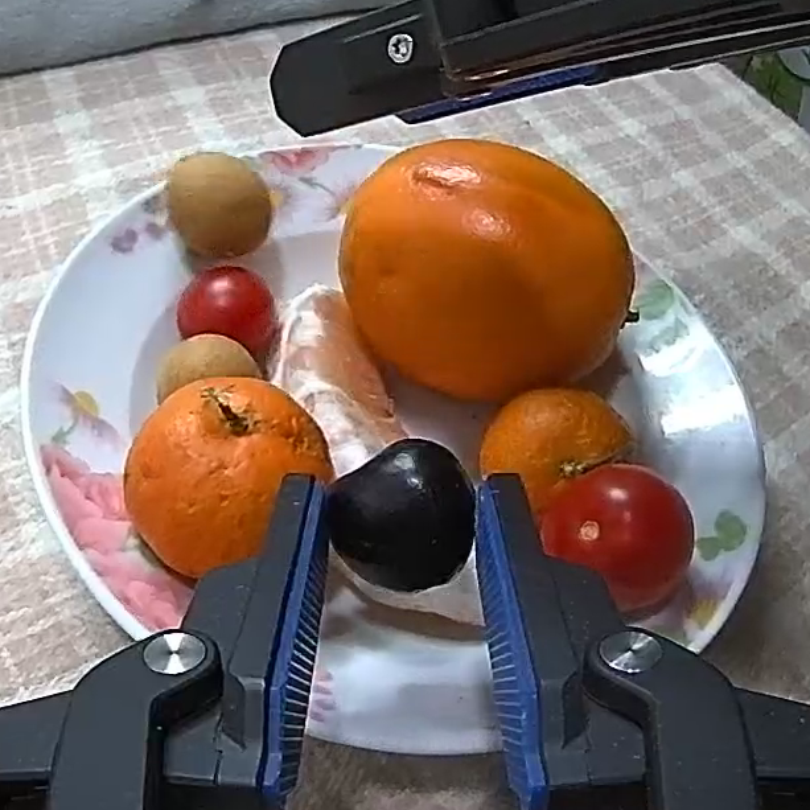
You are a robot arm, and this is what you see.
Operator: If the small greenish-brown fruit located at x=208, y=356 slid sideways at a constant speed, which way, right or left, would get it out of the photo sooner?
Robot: left
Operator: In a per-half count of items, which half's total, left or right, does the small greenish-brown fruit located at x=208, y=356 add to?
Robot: left
